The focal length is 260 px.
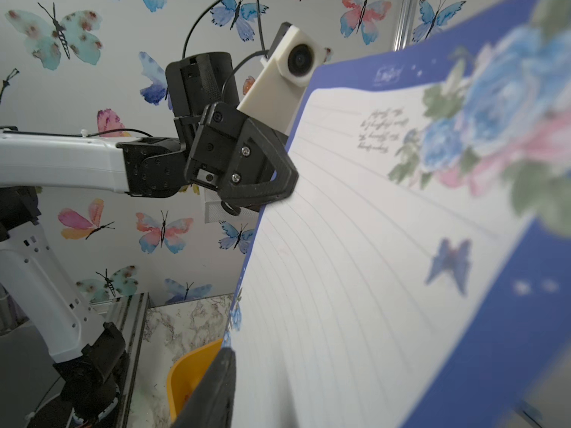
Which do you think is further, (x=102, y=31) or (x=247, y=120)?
(x=102, y=31)

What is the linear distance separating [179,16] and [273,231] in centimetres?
63.4

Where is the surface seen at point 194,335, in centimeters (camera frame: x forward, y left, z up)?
(61.1, 22.4, -27.7)

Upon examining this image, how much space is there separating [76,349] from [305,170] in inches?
17.22

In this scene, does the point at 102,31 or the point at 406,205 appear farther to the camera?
the point at 102,31

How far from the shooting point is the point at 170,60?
1.903 feet

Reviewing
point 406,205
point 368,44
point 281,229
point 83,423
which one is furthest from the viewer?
point 368,44

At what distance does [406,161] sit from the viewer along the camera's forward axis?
74 millimetres

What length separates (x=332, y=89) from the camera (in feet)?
0.456

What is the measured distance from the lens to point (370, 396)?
0.069 m

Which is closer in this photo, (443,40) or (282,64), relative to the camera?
(443,40)

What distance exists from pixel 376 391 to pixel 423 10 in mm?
862

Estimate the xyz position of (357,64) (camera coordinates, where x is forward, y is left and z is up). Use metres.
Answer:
(0.120, -0.033, 0.064)

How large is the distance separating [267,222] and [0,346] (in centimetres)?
76.7

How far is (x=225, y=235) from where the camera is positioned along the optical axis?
0.771 m

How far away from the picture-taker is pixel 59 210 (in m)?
0.575

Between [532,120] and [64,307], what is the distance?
48.3 centimetres

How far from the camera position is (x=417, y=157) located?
0.071 m

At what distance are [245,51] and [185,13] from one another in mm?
149

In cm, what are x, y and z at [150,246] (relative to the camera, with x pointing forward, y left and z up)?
(69.3, 37.6, -8.4)

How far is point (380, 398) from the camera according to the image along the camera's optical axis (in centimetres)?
6.6

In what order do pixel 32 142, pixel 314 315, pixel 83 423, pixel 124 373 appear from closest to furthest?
pixel 314 315
pixel 32 142
pixel 83 423
pixel 124 373

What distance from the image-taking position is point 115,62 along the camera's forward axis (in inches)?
21.29
